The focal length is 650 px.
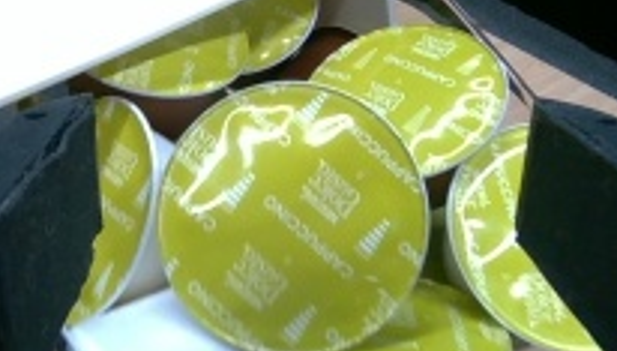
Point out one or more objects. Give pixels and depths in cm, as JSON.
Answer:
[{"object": "round yellow foil-lidded coffee capsule", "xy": [286, 223], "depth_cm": 12.7}]

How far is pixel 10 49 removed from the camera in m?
0.138

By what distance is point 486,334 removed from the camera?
0.143 m

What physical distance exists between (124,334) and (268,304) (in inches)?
1.14

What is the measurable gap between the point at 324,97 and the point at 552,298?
0.219ft

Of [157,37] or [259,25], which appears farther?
[259,25]

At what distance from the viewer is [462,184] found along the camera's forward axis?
6.07 inches

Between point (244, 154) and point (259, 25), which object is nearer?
point (244, 154)

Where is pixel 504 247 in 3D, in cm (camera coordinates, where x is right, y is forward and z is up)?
(4.3, 15.1, -1.5)

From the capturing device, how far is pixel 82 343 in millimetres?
119

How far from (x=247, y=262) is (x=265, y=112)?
1.14 inches

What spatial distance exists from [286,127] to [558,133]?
0.052 meters

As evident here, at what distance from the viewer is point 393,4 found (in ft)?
0.641

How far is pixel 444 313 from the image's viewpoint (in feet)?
0.486

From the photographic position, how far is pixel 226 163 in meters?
0.126

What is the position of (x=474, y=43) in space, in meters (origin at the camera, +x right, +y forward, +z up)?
(0.043, 0.170, 0.034)

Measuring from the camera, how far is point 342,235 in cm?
12.9

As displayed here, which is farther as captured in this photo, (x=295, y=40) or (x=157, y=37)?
(x=295, y=40)
